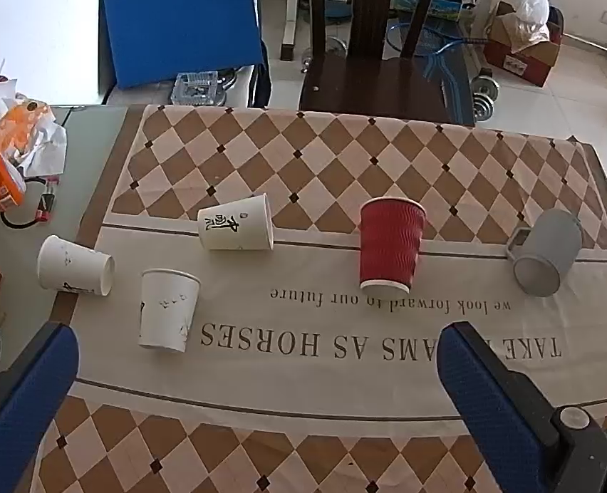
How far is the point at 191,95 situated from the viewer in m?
1.116

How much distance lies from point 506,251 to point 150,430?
53.8 cm

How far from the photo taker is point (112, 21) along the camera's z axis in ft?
3.335

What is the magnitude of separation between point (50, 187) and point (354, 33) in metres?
1.039

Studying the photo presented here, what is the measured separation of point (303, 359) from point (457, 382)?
16.46 inches

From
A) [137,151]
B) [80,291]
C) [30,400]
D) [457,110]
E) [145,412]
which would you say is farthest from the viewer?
[457,110]

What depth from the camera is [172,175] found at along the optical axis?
640 mm

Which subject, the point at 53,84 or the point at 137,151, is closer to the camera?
the point at 137,151

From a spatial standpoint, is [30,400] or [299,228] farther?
[299,228]

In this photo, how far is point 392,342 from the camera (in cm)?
53.2

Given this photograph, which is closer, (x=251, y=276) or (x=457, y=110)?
(x=251, y=276)

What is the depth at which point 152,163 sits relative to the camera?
2.133 feet

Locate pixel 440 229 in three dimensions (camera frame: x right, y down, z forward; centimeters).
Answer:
(20.2, -2.1, 62.1)

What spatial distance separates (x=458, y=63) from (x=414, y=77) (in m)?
0.601

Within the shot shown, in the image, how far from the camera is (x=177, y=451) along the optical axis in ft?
1.468

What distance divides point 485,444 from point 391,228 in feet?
1.454

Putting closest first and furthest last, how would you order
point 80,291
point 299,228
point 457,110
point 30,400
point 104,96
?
point 30,400 → point 80,291 → point 299,228 → point 104,96 → point 457,110

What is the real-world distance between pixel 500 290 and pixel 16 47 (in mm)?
963

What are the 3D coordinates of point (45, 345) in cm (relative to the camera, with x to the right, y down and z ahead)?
(-6.4, 2.7, 9.6)

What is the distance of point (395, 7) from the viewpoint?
6.171ft

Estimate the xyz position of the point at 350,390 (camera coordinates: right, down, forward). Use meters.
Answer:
(0.057, 0.171, 0.500)

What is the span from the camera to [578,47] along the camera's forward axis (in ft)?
7.452

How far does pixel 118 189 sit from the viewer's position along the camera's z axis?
2.039 feet
